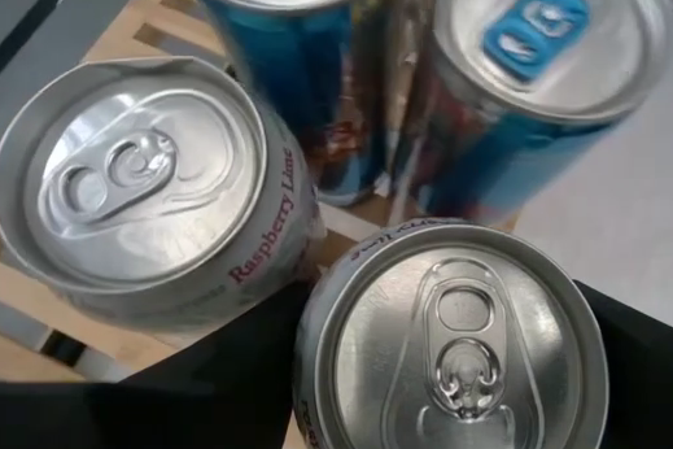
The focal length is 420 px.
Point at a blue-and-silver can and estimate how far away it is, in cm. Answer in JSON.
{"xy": [545, 57], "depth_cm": 8.0}
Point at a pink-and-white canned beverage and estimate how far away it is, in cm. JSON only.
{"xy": [156, 213], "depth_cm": 8.9}
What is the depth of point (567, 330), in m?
0.080
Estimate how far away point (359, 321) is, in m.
0.077
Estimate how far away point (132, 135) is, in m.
0.092
